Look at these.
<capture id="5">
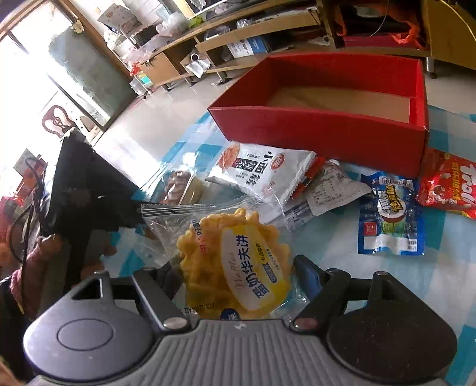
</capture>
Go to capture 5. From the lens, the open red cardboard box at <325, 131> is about 21 cm away.
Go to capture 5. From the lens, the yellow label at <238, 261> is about 12 cm away.
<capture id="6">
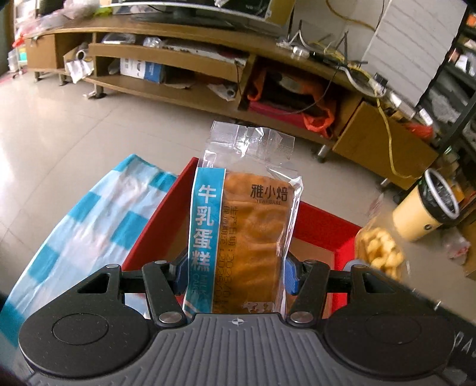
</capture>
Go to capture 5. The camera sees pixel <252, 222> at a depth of 13 cm.
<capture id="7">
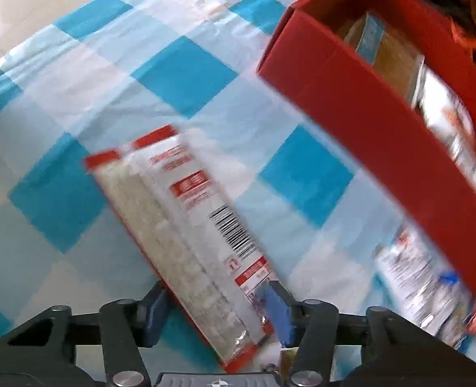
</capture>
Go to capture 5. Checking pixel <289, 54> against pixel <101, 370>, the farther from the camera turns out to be pixel <289, 54>.
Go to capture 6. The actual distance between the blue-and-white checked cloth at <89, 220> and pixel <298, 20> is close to 110 cm.
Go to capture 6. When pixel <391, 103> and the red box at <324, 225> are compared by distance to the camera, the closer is the red box at <324, 225>.
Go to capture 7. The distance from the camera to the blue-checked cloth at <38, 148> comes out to 17 cm.
